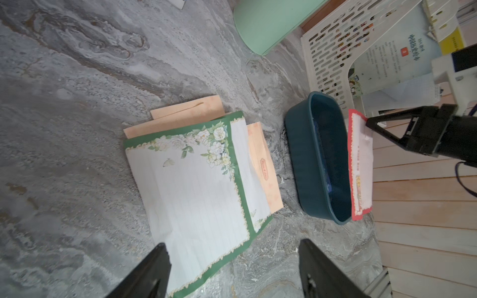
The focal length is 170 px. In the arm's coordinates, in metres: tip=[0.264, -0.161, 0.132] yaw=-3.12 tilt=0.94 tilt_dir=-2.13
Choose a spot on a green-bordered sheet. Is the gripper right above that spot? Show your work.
Green-bordered sheet: at (202, 195)
Where the gripper would land: (172, 226)
Gap right in the picture ≈ 0.031 m
Gap up in the picture ≈ 0.031 m
Picture right, in the arm's axes = (cos(yaw), sin(yaw)) = (cos(-3.12), sin(-3.12)) = (-1.000, -0.022)
Picture up, in the arm's axes = (-sin(yaw), cos(yaw)) = (0.022, -1.000)
Move = gap right × picture right + gap up × picture up = 0.031 × (-1.000, -0.022) + 0.031 × (0.022, -1.000) = (-0.030, -0.032) m
Goal = tip + move = (0.264, -0.161) + (-0.030, -0.032) = (0.234, -0.193) m
Distance to move = √((-0.030)² + (-0.032)²) = 0.044 m
Lined up (within 0.02 m)? 0.044 ≥ 0.02, so no
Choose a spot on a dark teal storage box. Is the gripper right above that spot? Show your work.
Dark teal storage box: at (318, 149)
Where the gripper would land: (172, 226)
Gap right in the picture ≈ 0.223 m
Gap up in the picture ≈ 0.104 m
Picture right, in the arm's axes = (cos(yaw), sin(yaw)) = (cos(-3.12), sin(-3.12)) = (-1.000, -0.022)
Picture up, in the arm's axes = (-sin(yaw), cos(yaw)) = (0.022, -1.000)
Move = gap right × picture right + gap up × picture up = 0.223 × (-1.000, -0.022) + 0.104 × (0.022, -1.000) = (-0.221, -0.109) m
Goal = tip + move = (0.264, -0.161) + (-0.221, -0.109) = (0.043, -0.270) m
Distance to move = √((-0.221)² + (-0.109)²) = 0.246 m
Lined up (within 0.02 m)? 0.246 ≥ 0.02, so no
